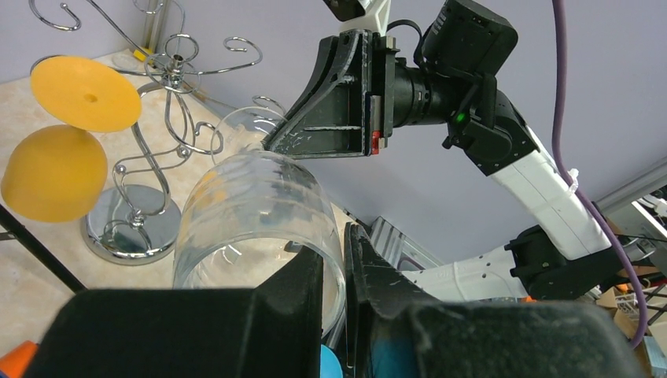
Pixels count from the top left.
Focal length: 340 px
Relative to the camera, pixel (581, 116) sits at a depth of 24.8in.
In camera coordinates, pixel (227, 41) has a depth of 30.6in.
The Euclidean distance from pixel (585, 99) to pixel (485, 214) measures 12.5in.
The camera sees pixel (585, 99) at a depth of 24.1in.
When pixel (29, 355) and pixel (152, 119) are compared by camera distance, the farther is pixel (152, 119).
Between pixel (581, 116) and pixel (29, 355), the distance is 34.8in.
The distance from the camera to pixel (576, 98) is 24.3in.
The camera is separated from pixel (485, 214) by 32.1in.
